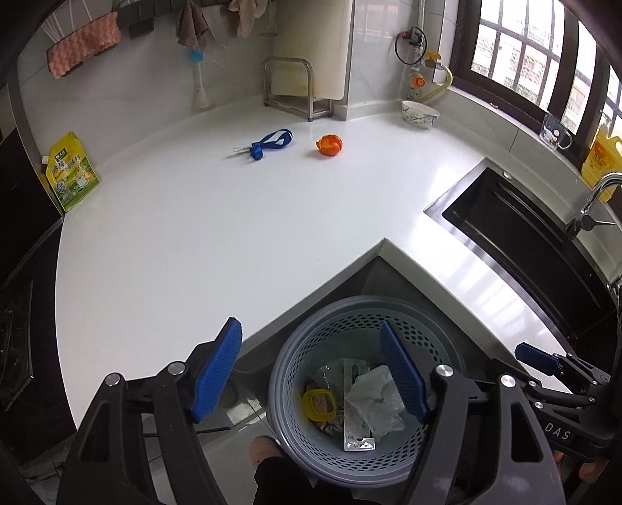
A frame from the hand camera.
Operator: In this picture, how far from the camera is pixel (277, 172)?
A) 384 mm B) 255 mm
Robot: A) 384 mm
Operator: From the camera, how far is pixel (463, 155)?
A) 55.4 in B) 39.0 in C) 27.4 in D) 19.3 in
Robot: D) 19.3 in
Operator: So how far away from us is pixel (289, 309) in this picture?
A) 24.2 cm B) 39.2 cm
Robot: A) 24.2 cm
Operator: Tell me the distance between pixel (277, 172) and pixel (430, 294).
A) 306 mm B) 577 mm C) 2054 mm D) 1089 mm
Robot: A) 306 mm
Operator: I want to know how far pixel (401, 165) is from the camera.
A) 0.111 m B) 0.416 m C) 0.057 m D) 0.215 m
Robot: B) 0.416 m
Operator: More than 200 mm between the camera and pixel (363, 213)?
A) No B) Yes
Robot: B) Yes
